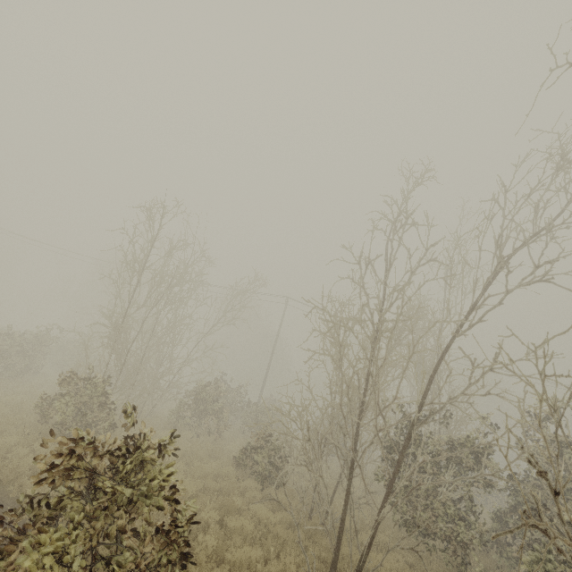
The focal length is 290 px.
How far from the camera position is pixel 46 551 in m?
2.92

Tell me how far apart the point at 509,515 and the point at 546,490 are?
6323 millimetres

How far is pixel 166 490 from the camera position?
4.25 meters

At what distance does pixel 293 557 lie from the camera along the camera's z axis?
6676 millimetres

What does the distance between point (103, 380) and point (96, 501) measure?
8.26 m

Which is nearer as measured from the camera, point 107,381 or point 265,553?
point 265,553

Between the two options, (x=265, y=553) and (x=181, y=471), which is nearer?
(x=265, y=553)

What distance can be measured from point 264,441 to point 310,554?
15.6 ft

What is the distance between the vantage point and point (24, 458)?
7820mm

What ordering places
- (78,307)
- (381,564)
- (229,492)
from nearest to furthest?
1. (381,564)
2. (229,492)
3. (78,307)

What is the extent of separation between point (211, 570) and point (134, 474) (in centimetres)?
358

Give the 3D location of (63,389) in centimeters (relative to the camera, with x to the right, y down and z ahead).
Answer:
(-796, 370, 1025)

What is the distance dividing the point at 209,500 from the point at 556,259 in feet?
38.7

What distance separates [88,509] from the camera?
3.75m

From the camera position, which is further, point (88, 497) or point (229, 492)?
point (229, 492)

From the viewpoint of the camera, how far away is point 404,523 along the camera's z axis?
28.6ft

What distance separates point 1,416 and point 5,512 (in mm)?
10295

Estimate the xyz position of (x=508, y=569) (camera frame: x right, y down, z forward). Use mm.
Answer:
(7408, 9465, 9539)

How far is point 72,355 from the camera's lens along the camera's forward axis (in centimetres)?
2348

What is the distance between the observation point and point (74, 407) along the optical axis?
32.0ft

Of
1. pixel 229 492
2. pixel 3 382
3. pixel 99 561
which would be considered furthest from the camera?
pixel 3 382
